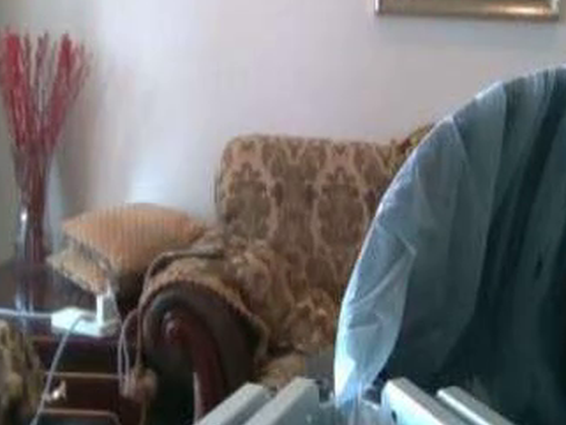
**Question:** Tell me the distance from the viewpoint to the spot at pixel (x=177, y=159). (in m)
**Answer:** 2.58

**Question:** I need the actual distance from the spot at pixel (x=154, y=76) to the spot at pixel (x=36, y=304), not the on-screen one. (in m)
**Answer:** 0.89

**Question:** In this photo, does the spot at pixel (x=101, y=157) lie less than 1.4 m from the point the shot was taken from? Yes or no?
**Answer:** No

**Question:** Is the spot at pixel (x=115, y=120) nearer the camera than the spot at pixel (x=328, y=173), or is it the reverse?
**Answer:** spot at pixel (x=328, y=173)

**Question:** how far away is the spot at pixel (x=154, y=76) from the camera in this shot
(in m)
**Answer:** 2.55

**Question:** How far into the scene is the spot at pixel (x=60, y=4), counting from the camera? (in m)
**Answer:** 2.55

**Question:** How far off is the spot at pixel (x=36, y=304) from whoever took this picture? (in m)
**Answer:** 2.08

